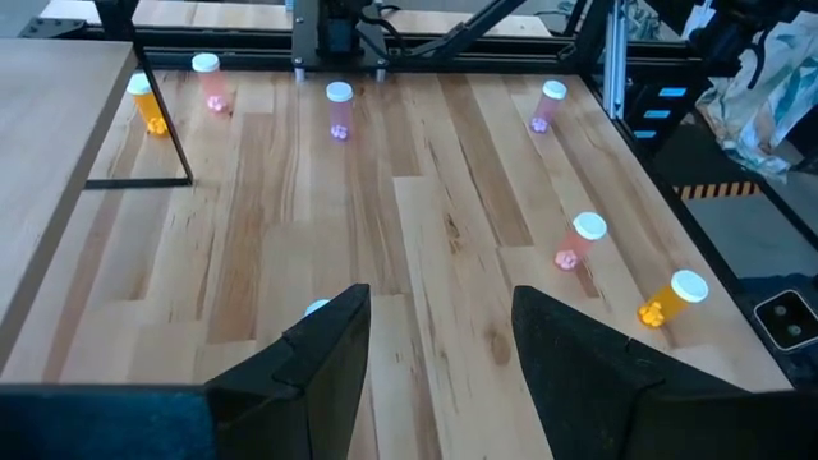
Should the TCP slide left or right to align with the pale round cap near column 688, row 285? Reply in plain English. The pale round cap near column 688, row 285? right.
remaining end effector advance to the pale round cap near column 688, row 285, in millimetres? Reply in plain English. Roughly 204 millimetres ahead of the tips.
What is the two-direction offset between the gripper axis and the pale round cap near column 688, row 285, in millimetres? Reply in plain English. Go 215 millimetres to the right and 99 millimetres down.
